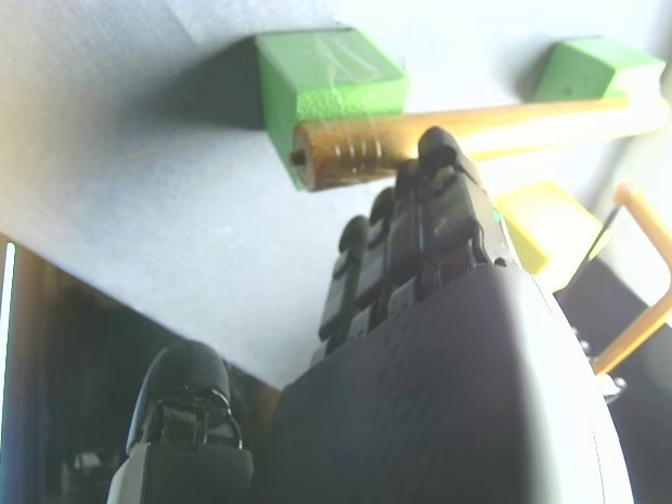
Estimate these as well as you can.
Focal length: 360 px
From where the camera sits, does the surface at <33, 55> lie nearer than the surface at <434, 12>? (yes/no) yes
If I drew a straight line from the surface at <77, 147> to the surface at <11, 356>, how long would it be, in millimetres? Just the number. 392
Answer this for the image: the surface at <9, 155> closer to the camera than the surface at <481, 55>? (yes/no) yes
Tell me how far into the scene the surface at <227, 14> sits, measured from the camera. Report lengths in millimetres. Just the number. 187
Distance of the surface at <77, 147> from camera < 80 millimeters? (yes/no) no
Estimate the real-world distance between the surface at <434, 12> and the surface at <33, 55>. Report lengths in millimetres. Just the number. 215
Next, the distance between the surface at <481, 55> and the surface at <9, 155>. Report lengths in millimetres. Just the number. 299
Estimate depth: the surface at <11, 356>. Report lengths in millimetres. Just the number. 441
